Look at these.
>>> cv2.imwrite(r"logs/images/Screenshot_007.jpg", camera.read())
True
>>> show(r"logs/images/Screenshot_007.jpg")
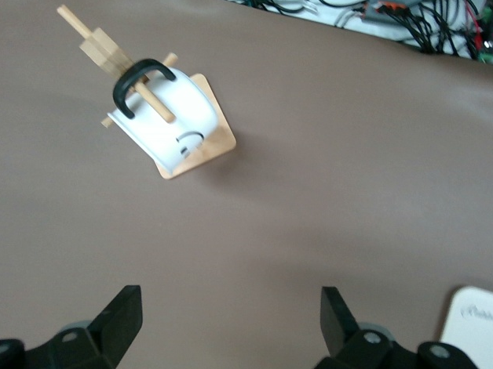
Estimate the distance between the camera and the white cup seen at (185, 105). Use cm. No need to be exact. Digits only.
32

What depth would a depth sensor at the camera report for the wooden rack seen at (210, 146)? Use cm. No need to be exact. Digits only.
60

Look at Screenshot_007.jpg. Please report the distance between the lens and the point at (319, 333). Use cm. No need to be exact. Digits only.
59

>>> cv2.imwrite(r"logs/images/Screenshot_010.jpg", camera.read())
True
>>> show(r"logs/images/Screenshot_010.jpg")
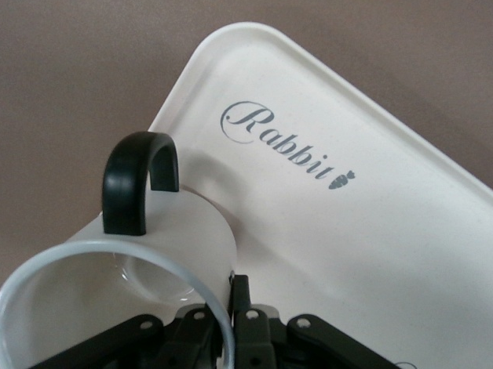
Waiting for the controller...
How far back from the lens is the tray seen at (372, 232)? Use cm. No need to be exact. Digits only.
19

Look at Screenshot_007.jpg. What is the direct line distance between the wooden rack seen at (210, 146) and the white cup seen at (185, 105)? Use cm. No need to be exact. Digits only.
28

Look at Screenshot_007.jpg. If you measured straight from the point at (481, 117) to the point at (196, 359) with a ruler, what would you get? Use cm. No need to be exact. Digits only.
74

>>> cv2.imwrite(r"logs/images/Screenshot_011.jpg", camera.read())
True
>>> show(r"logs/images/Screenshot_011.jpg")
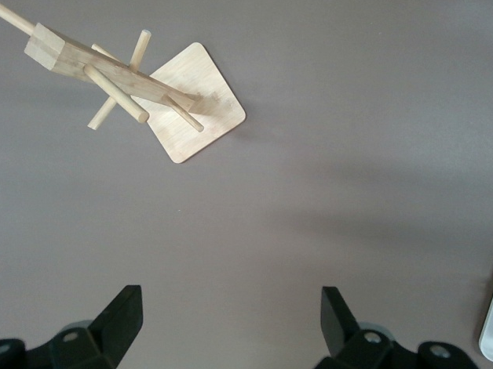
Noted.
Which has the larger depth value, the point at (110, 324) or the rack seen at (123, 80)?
rack seen at (123, 80)

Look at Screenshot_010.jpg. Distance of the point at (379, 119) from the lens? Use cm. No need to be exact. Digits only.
17

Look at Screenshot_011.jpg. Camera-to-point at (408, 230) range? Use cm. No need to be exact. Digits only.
54

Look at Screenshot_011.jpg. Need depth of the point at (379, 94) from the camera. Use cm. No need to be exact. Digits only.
52

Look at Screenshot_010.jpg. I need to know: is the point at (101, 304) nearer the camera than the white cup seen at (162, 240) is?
No

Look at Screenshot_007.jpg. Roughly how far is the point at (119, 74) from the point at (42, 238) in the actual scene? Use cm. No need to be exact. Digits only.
48

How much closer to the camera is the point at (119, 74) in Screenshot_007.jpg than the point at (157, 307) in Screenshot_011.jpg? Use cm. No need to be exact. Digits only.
33

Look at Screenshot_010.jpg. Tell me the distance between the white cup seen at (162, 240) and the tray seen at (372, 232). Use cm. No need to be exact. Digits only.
13

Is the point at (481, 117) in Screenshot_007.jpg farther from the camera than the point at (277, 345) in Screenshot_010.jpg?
Yes

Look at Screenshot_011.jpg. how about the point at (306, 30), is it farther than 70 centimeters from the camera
No

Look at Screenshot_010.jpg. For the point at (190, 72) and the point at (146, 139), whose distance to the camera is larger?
point at (190, 72)

